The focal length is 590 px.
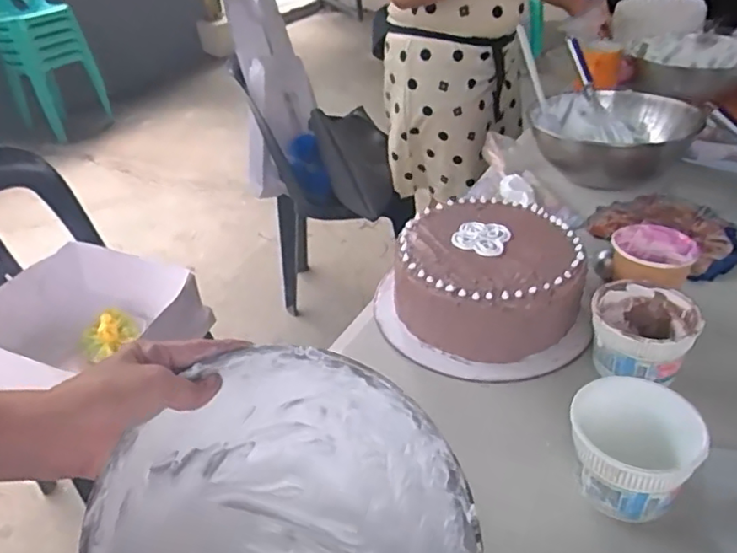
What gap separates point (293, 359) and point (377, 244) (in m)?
1.65

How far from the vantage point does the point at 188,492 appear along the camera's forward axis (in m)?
0.42

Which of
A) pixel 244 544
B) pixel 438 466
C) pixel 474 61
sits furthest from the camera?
pixel 474 61

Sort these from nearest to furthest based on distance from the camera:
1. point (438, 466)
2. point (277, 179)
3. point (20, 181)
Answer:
point (438, 466) → point (20, 181) → point (277, 179)

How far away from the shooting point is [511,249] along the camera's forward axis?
62.6cm

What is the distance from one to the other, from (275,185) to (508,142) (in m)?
0.78

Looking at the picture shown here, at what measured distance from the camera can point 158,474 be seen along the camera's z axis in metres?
0.40

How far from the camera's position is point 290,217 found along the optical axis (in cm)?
165.0

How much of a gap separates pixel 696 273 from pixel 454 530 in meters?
0.45

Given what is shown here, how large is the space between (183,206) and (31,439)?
2205 millimetres

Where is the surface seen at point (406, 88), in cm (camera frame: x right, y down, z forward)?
(8.6, -42.4, 133.6)

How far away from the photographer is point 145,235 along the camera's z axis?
2192mm

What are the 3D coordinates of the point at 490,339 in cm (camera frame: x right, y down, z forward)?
(11.9, 6.1, 57.8)

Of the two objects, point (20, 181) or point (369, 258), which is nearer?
point (20, 181)

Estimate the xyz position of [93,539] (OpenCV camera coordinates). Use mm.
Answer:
(-147, 141, 317)

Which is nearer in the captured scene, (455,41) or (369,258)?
(455,41)

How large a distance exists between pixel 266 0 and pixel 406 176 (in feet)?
2.07

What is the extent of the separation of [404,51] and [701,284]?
84.6 cm

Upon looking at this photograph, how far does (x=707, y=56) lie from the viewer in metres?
1.09

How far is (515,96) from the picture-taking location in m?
1.46

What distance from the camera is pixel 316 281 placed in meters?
1.94

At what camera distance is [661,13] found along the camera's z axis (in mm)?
1339

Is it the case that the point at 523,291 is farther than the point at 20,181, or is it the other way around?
the point at 20,181
